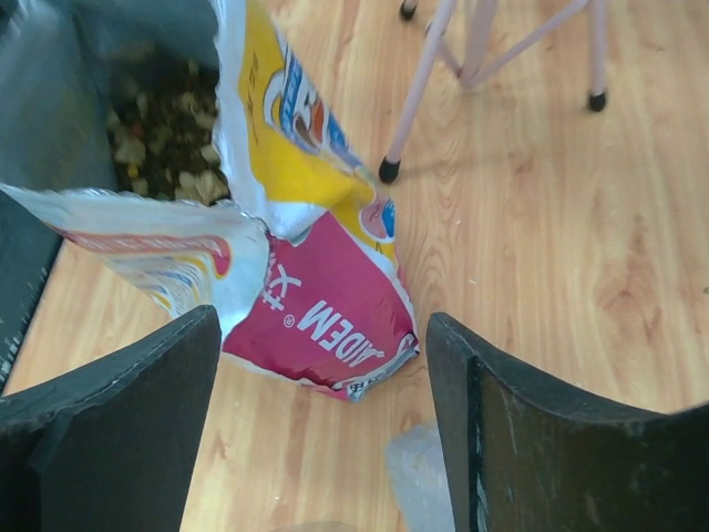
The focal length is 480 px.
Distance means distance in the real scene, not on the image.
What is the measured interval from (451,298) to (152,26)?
32.4cm

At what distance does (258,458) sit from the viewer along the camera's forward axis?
38.8cm

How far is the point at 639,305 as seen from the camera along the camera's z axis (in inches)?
17.35

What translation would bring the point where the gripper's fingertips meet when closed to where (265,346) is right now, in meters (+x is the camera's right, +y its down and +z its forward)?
(-0.037, 0.026, 0.103)

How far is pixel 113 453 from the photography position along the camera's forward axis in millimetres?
81

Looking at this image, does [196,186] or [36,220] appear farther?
[36,220]

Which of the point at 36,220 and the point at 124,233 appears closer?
the point at 124,233

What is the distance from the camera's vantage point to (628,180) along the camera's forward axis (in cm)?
49.8

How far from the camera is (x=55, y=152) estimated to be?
0.826 feet

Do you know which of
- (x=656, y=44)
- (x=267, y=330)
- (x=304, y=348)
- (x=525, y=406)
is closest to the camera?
(x=525, y=406)

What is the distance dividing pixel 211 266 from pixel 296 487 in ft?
0.786

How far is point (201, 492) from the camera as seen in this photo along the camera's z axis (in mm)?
378

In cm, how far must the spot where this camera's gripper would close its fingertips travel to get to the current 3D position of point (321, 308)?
11.1

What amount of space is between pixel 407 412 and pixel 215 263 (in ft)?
0.821

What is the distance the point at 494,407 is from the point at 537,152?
0.484 meters

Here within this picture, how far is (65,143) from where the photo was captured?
0.264 metres

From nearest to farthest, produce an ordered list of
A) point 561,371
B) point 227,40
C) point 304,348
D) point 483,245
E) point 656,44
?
point 227,40 < point 304,348 < point 561,371 < point 483,245 < point 656,44

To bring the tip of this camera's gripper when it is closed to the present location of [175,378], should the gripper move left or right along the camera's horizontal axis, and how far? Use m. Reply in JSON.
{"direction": "left", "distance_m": 0.032}

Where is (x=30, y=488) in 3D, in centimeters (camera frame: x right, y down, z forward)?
(-4.2, 2.9, 6.0)

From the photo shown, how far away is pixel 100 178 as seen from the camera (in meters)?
0.316

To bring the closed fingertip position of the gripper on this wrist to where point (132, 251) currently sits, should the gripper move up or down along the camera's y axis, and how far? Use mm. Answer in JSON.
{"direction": "up", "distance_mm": 24}

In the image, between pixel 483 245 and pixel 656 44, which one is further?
pixel 656 44

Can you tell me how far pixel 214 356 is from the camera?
0.145 m

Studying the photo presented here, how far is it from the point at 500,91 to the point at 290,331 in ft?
1.400

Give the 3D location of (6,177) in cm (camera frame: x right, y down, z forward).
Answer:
(-14.8, -3.7, 19.5)

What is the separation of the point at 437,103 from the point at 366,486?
0.404m

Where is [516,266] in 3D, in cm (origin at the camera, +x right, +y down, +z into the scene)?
(15.5, 0.1, 45.8)
